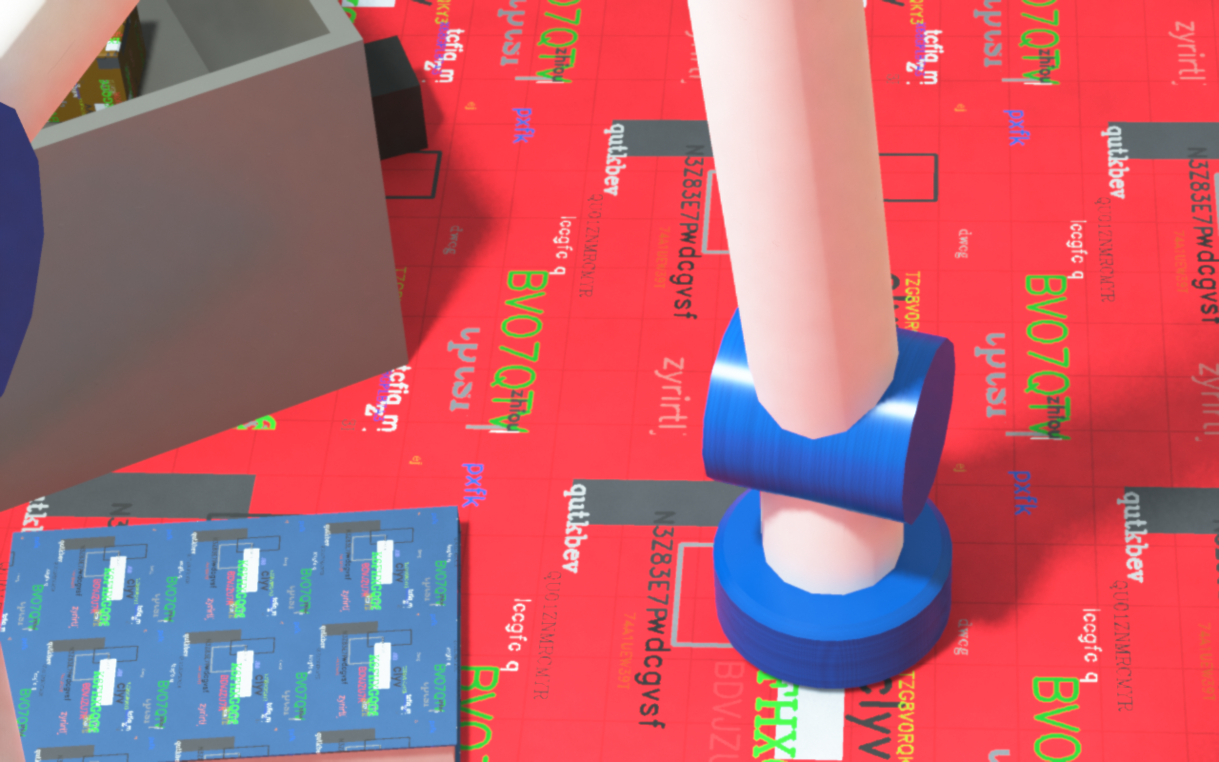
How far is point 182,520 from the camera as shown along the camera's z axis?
1324 mm

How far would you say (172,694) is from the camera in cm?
124.2

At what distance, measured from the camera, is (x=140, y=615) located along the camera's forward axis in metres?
1.270

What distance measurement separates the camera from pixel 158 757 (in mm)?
1222

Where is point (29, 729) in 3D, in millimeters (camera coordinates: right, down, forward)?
(-210, 126, 1234)

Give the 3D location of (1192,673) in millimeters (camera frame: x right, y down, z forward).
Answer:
(213, 107, 1241)

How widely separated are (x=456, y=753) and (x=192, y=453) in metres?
0.192

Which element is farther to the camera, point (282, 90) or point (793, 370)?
point (282, 90)

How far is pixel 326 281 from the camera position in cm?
132.8

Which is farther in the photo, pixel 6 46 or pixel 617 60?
pixel 617 60

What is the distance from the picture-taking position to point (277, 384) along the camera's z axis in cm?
135.3

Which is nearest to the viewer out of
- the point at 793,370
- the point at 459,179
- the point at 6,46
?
the point at 6,46

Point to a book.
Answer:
[239,639]

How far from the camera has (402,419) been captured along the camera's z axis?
4.448 ft

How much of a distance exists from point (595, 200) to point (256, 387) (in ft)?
0.592

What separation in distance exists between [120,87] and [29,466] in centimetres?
22.1

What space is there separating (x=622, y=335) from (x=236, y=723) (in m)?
0.251

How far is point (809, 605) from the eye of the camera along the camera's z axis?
1.229 m
